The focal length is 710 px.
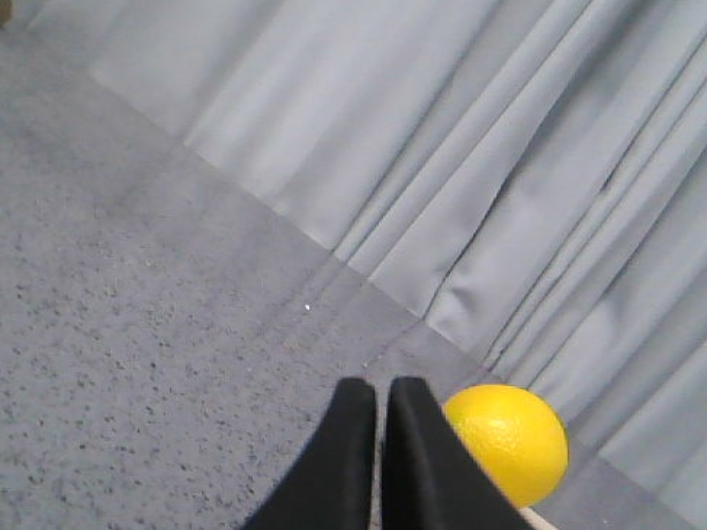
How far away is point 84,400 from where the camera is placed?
29.5cm

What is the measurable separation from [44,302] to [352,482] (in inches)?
11.26

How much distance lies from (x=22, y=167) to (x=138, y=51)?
0.313 meters

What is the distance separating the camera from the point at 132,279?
409mm

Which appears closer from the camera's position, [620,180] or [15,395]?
[15,395]

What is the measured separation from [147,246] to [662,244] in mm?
555

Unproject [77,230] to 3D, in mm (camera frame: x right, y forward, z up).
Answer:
(-156, 414, 20)

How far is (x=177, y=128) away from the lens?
2.417ft

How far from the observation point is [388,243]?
75.8 centimetres

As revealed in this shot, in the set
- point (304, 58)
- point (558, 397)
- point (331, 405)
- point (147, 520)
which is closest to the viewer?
point (331, 405)

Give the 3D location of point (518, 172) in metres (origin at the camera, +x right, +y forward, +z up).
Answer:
(0.179, 0.764, 0.101)

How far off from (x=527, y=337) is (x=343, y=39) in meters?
0.371

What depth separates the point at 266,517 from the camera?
0.242ft

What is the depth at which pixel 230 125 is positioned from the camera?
743mm

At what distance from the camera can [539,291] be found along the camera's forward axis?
756mm

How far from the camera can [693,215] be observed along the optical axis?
0.751 metres

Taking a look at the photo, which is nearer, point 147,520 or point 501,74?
point 147,520

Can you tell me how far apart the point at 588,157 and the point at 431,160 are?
0.160 meters

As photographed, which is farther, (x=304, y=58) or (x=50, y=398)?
(x=304, y=58)

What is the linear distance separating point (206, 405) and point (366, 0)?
502 mm

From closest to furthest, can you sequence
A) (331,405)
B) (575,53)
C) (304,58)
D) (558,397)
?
(331,405), (575,53), (304,58), (558,397)

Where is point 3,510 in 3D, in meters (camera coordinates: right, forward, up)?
(-0.105, 0.227, -0.073)

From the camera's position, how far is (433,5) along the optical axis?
0.678m
